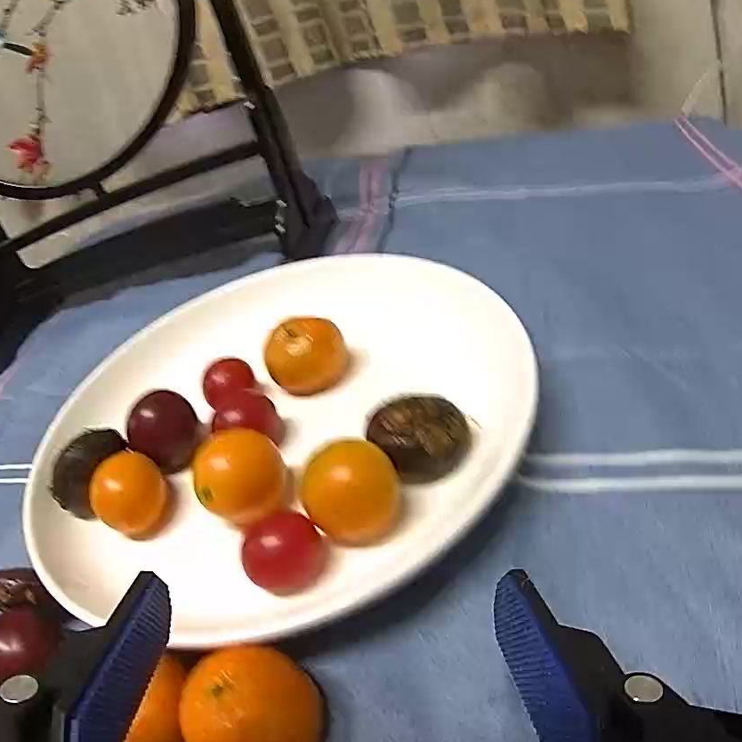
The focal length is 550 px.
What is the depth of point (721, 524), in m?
0.165
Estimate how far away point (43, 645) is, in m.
0.184
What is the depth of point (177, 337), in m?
0.341
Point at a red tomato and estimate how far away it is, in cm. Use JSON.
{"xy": [284, 552], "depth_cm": 18.8}
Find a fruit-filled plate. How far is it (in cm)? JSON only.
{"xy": [427, 334], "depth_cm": 28.2}
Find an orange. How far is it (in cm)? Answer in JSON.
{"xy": [254, 720], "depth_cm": 13.9}
